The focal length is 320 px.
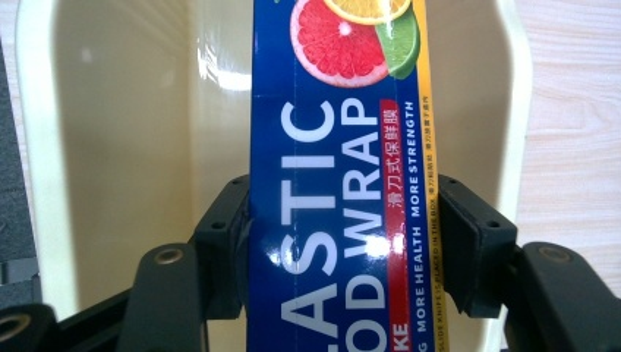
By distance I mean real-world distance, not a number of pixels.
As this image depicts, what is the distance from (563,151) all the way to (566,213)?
64mm

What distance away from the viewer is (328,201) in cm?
8.4

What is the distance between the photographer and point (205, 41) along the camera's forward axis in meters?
0.232

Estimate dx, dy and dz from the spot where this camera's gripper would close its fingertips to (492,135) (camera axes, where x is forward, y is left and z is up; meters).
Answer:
(0.011, -0.061, 0.022)

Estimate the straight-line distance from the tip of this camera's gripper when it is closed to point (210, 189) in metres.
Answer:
0.162

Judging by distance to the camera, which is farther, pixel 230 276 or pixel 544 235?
pixel 544 235

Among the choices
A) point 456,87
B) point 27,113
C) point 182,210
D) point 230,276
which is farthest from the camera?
point 182,210

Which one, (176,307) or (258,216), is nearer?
(176,307)

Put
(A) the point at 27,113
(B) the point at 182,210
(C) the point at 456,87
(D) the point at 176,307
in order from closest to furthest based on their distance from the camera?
(D) the point at 176,307
(A) the point at 27,113
(C) the point at 456,87
(B) the point at 182,210

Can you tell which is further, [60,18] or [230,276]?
[60,18]

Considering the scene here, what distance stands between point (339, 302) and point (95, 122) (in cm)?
10.6

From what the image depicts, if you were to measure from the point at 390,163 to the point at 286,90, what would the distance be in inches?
1.37

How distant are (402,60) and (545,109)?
0.921 feet

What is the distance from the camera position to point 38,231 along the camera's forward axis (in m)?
0.099

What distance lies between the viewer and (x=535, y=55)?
0.281 m

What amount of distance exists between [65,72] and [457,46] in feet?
0.503

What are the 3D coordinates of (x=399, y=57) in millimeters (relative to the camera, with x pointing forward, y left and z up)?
(90, -26, 34)

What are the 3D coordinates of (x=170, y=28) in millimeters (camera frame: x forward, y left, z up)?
(195, 86, 91)

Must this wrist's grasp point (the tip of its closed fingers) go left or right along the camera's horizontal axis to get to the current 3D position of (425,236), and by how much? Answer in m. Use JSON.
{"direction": "right", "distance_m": 0.020}

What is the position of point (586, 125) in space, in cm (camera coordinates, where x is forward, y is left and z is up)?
(30.3, -26.8, 4.8)

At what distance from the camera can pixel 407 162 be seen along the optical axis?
87mm

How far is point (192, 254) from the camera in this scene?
0.216 feet

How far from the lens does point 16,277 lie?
281 millimetres

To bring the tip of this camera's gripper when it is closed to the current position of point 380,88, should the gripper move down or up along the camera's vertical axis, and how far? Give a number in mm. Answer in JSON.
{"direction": "up", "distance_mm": 31}

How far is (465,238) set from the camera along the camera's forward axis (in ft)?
0.247

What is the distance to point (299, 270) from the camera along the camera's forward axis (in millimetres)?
81

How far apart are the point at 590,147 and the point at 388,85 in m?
0.336
